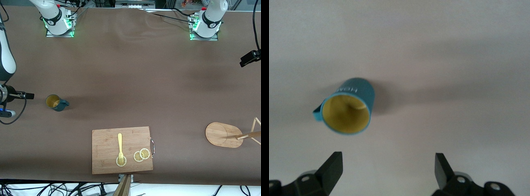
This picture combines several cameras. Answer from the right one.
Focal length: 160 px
- I'm curious how wide the cup near (349,110) is. Use a full sentence.
- The width across the cup near (349,110) works out to 79 mm.
- how long is the thing, the cup near (349,110)
Use a full sentence.
- The actual length of the cup near (349,110) is close to 115 mm.
